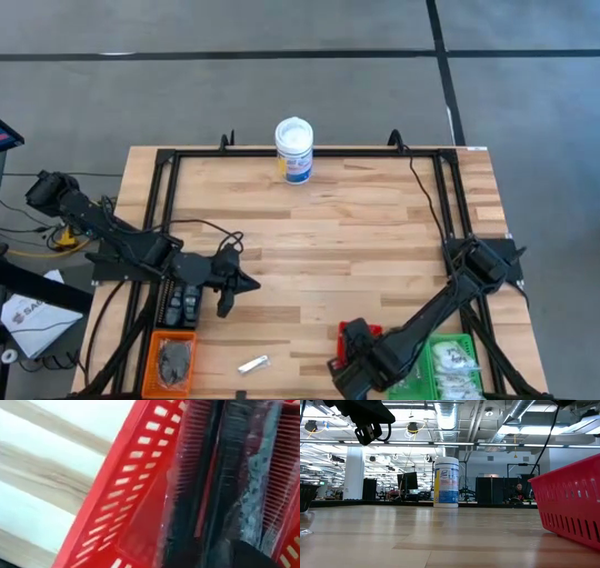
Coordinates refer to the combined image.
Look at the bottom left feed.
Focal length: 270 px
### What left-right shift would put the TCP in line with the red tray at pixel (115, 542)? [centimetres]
left: 5.8 cm

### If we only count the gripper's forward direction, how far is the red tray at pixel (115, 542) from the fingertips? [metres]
0.054 m

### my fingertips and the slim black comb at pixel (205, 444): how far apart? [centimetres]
4.8 cm

